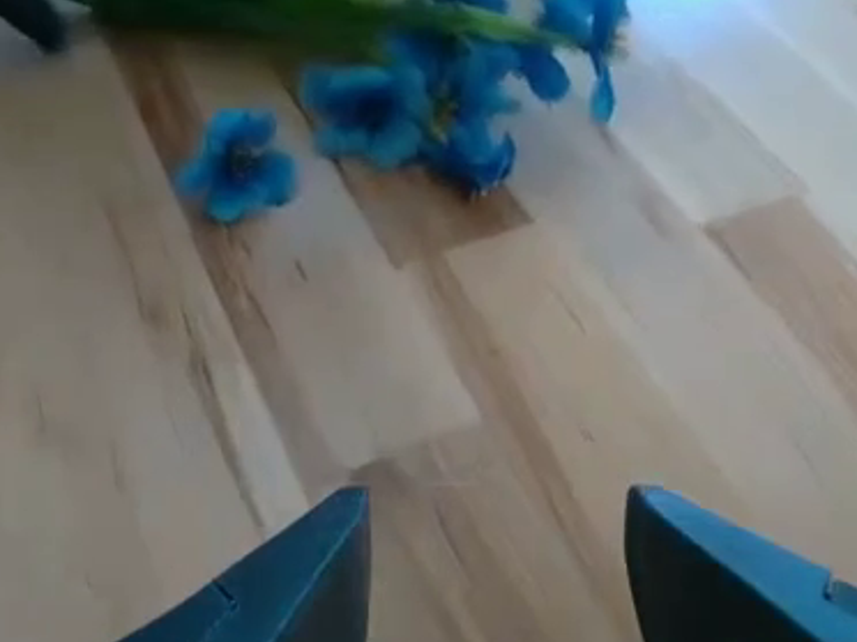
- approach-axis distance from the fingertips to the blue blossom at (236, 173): 12 centimetres.
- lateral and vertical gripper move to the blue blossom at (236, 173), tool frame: Left: 7 centimetres / up: 4 centimetres.
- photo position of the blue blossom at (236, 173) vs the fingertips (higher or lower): Higher.
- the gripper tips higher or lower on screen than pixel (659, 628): Higher.
